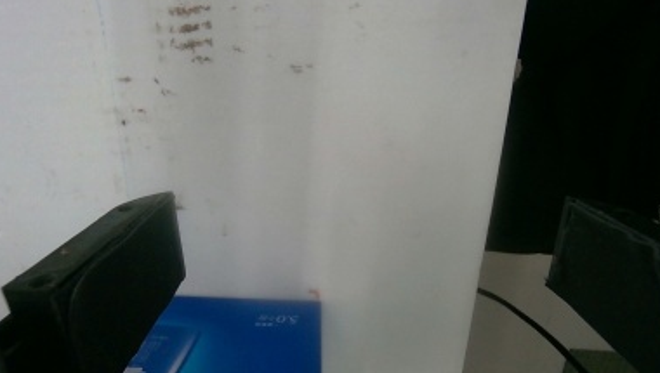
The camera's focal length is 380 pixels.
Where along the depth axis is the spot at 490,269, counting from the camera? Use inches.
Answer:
43.4 in
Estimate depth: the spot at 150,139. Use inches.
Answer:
11.4 in
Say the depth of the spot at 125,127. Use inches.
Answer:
11.3 in
